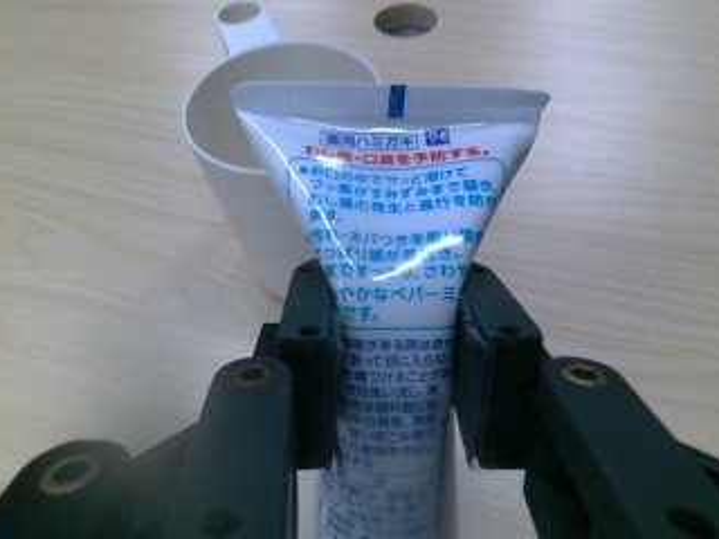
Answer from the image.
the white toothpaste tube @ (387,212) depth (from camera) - 0.089 m.
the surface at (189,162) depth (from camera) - 0.308 m.
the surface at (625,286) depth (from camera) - 0.242 m.
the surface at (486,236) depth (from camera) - 0.263 m.
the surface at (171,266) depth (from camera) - 0.264 m.
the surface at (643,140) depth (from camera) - 0.296 m.
